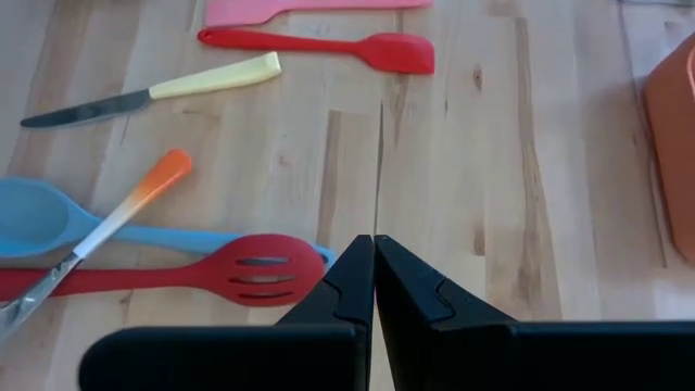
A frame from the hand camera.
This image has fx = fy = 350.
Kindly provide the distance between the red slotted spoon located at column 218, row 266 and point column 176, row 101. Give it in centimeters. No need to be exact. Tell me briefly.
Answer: Around 15 cm.
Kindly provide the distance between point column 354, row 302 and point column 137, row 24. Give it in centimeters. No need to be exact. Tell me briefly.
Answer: Around 36 cm.
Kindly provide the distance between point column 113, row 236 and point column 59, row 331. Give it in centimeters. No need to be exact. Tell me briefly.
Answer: Around 8 cm.
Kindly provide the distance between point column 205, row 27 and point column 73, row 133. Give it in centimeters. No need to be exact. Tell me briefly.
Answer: Around 14 cm.
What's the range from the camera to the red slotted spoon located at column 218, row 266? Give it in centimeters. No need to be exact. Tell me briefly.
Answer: Roughly 25 cm from the viewpoint.
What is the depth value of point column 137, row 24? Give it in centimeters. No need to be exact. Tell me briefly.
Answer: The camera is 31 cm from point column 137, row 24.
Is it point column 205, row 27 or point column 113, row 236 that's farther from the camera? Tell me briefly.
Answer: Point column 205, row 27 is deeper.
